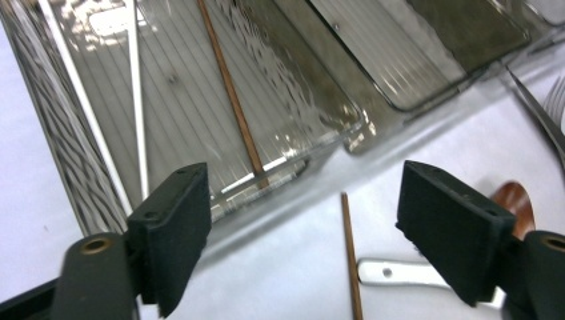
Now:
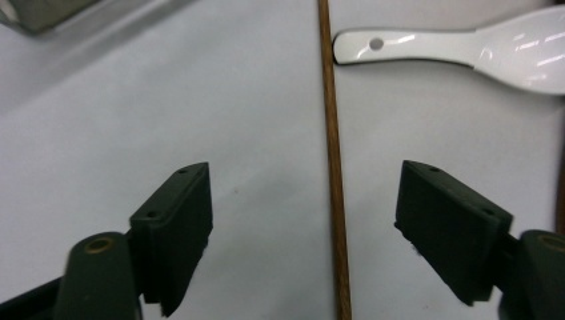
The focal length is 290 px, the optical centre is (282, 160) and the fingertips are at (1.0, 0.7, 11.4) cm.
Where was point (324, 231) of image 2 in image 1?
out of view
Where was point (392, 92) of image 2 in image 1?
[400, 304]
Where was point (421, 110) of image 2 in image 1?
[421, 318]
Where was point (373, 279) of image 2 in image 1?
out of view
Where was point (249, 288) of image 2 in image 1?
out of view
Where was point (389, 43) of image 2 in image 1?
[396, 272]
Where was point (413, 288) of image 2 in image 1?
out of view
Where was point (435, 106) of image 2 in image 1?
[430, 314]
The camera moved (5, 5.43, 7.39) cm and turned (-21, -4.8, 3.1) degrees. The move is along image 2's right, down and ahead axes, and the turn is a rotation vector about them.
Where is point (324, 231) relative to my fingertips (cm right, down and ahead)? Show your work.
Match in image 1: out of view, so can't triangulate
Estimated depth ~ 14.5 cm
Right of the camera = (x - centre x) * depth / focal length = (324 - 282) * 14.5 / 290 = 2.1 cm
Down from the camera = (y - centre y) * depth / focal length = (231 - 160) * 14.5 / 290 = 3.5 cm
From the fingertips = (right, down, depth) - fingertips = (2.1, 3.5, 14.5) - (1.0, 0.7, 11.4) = (1.1, 2.8, 3.1) cm
Would closing now pinch that exact spot? no
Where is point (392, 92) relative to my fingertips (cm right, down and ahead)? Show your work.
Match in image 1: (400, 304)
Lens distortion: small
Without the rotation = (400, 304) rotated by (21, 4.8, -3.1) degrees = (420, 184)
Parallax in y = 184 - 92 = 92 px
Pixels from centre = 184 - 160 = 24 px
Depth = (focal length * move down - pixels from centre * move ahead) / parallax = (290 * 5.43 - 24 * 7.39) / 92 = (1574.7 - 177.36) / 92 = 1397.34 / 92 = 15.2 cm
Right of the camera = (x - centre x) * depth / focal length = (392 - 282) * 15.2 / 290 = 5.8 cm
Down from the camera = (y - centre y) * depth / focal length = (92 - 160) * 15.2 / 290 = -3.6 cm
From the fingertips = (right, down, depth) - fingertips = (5.8, -3.6, 15.2) - (1.0, 0.7, 11.4) = (4.8, -4.3, 3.8) cm
Would closing now pinch that exact spot? no
